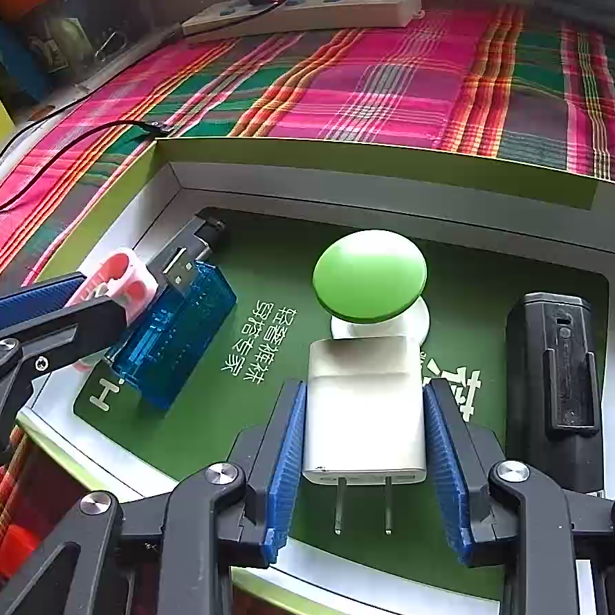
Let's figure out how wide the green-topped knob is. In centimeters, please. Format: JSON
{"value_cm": 3.4}

